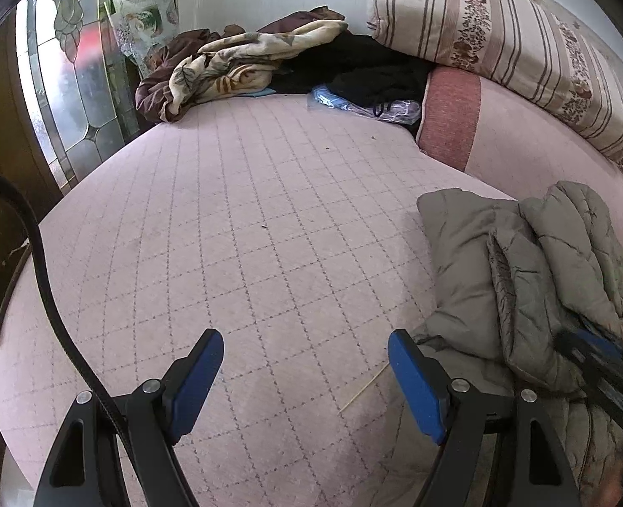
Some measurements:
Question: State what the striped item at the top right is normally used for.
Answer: It is a pillow, normally used to support the head while resting or sleeping.

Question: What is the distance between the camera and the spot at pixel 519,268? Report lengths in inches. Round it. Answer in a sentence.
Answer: The spot at pixel 519,268 sits about 6 inches away.

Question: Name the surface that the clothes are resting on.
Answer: A pale pink quilted bed

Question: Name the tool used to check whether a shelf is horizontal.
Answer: A spirit level

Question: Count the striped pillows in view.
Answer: There is one striped pillow.

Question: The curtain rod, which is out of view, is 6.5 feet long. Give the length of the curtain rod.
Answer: The curtain rod is 6.5 feet long.

